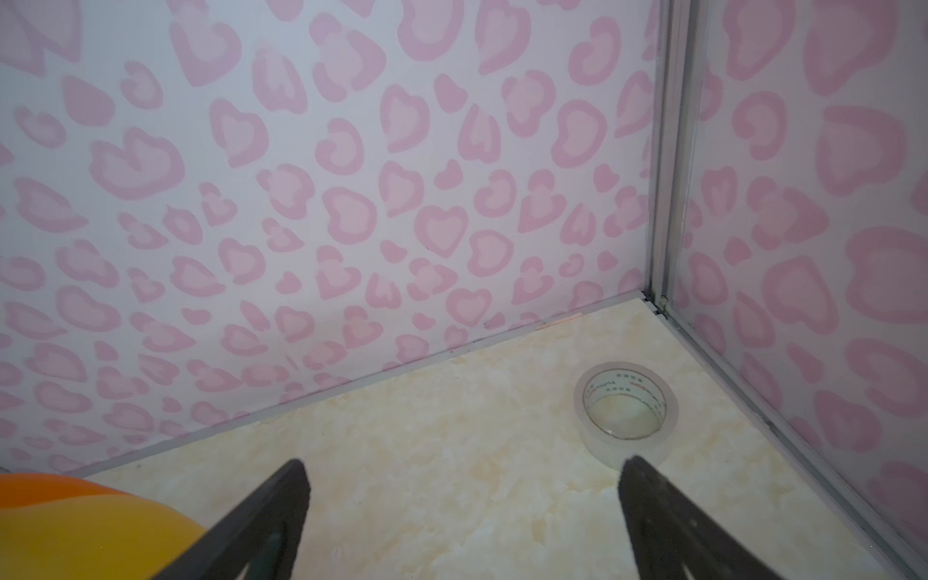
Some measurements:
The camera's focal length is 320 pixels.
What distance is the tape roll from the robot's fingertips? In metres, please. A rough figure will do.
0.36 metres
